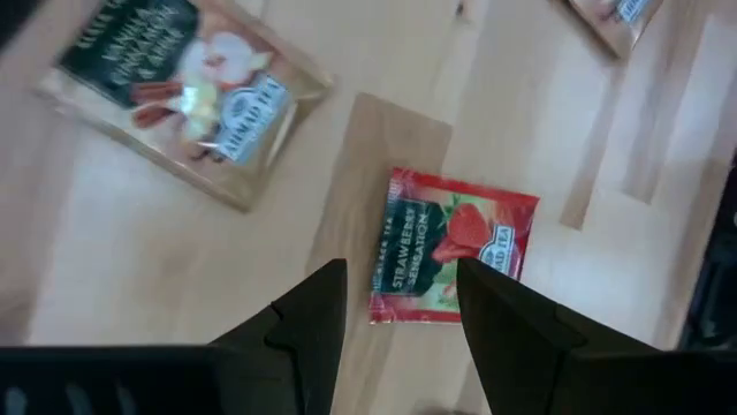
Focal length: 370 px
To grasp the red strawberry tea sachet seen at <453, 244>, the jaws have to slide right.
Projected onto the approach axis, the distance from the fingertips to the red strawberry tea sachet seen at <453, 244> comes to 0.057 m.
